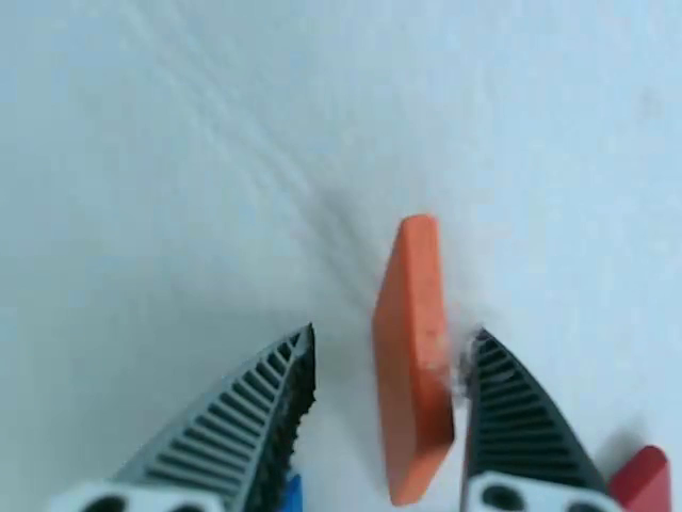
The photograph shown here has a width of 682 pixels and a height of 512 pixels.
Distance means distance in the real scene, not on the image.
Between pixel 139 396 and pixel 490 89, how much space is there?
11.5 centimetres

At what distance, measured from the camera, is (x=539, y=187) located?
4.64 inches

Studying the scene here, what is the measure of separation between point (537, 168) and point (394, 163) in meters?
0.035

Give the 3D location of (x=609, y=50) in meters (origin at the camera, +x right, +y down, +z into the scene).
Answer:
(0.064, -0.049, 0.116)

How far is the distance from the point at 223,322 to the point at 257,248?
0.021 meters

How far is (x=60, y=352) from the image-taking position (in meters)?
0.121

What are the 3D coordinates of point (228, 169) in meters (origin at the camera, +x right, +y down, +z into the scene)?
(-0.028, -0.021, 0.119)

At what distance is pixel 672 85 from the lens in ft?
0.382

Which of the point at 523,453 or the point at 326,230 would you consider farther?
the point at 326,230

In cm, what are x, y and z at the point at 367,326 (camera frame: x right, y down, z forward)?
(0.7, 1.8, 12.1)

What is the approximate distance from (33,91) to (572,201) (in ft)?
0.442

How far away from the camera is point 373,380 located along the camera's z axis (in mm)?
123

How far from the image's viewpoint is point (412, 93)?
0.117 metres

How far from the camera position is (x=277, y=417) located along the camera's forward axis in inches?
3.85

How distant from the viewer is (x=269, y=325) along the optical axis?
0.395 feet

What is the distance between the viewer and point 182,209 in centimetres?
11.9

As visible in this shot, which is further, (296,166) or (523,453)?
(296,166)

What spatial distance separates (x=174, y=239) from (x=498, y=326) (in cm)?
8.3

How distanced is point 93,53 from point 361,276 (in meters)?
0.085

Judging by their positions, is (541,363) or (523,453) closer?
(523,453)

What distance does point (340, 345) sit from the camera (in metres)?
0.121
